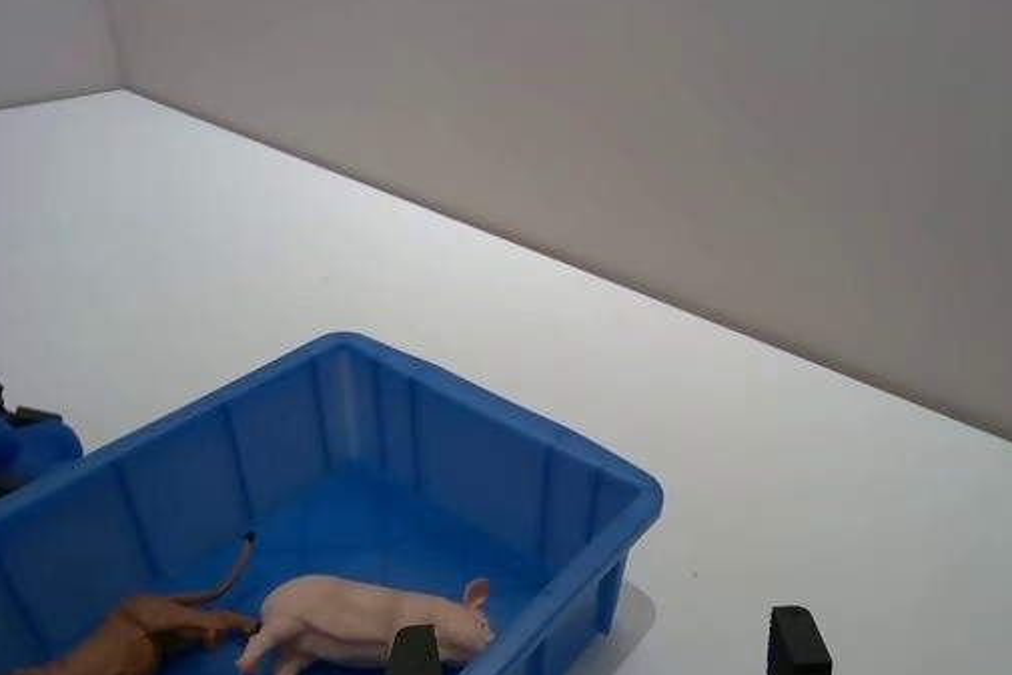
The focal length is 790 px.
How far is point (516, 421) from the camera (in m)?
0.32
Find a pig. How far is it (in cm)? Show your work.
Position in the image: (341, 621)
Opposite edges: (239, 659), (487, 591)
Apparent size = √((487 − 239)² + (659 − 591)²) = 257 px
Physical size ≈ 9.2 cm
Depth = focal length × physical size ÷ apparent size = 790 × 9.2 ÷ 257 = 28.3 cm
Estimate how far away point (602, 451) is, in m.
0.31
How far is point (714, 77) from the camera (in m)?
0.48
